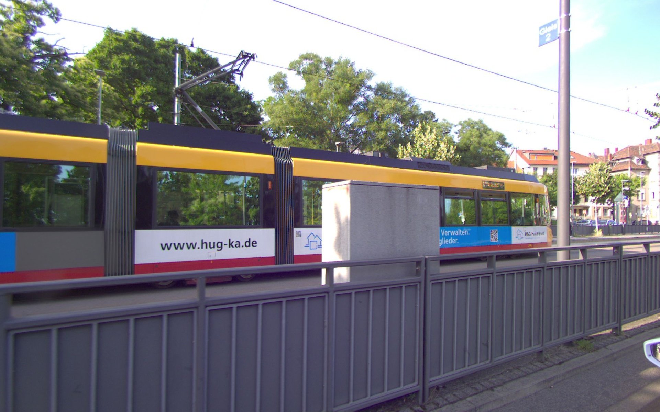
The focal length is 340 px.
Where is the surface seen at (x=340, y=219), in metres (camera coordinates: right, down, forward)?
(0.05, 0.07, 2.14)

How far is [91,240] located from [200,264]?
6.63 ft

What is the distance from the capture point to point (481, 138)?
31.2m

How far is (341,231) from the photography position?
2146 millimetres

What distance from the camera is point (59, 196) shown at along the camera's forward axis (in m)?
6.45

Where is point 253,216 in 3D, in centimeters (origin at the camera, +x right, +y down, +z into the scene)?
(-199, 20, 852)

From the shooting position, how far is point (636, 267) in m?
3.97

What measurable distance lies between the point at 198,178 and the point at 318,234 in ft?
26.9

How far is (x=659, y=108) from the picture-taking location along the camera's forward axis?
9.88 meters

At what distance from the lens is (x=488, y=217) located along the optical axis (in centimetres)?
1238

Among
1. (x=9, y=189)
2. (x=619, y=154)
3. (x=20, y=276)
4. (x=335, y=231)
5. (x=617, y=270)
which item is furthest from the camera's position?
(x=619, y=154)

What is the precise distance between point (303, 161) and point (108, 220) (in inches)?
174

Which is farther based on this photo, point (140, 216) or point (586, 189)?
point (586, 189)

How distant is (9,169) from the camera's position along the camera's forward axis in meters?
7.73

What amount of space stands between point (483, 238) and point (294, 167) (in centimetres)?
750

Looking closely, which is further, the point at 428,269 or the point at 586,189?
the point at 586,189

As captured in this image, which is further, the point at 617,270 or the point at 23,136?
the point at 23,136

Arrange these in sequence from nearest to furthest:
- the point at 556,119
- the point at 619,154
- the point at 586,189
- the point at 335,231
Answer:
the point at 335,231
the point at 556,119
the point at 586,189
the point at 619,154

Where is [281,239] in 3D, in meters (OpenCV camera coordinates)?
(-1.25, 0.74, 8.34)

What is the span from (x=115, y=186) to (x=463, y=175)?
1012cm

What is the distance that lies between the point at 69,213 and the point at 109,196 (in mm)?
745

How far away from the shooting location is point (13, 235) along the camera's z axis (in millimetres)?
5856

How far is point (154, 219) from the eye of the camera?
273 inches
